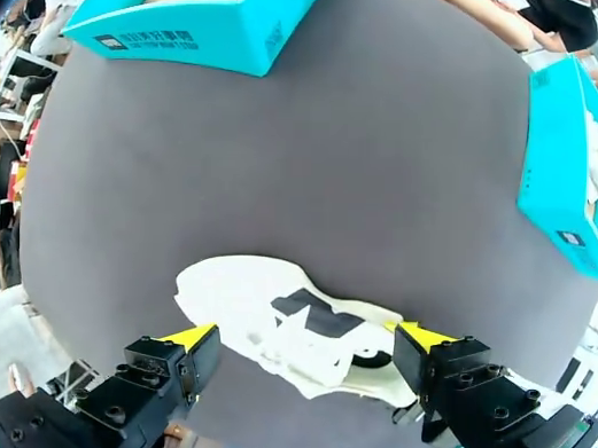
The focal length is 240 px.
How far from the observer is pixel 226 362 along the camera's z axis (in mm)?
303

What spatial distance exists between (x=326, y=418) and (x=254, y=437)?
151 millimetres

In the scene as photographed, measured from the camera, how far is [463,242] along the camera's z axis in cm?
27.5

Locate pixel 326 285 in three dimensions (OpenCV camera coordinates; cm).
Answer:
(3.3, 7.5, 28.7)

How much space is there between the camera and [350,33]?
0.255 meters

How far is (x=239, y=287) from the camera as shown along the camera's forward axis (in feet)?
0.764

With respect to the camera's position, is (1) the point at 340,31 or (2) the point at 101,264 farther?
(2) the point at 101,264

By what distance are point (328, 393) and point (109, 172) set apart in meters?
0.479

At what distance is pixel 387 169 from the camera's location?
0.893 ft

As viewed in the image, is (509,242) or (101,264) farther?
(101,264)

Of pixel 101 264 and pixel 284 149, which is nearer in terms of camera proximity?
pixel 284 149

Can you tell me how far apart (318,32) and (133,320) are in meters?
0.513

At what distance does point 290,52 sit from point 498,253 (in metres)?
0.413

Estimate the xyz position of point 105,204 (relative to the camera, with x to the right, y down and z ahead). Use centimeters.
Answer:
(-30.5, -3.5, 29.1)

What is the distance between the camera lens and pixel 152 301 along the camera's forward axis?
30.0 centimetres

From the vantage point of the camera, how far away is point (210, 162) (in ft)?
0.917

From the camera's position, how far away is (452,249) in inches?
10.88

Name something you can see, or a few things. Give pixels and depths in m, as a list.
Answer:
- shoe (288, 332): 0.208 m
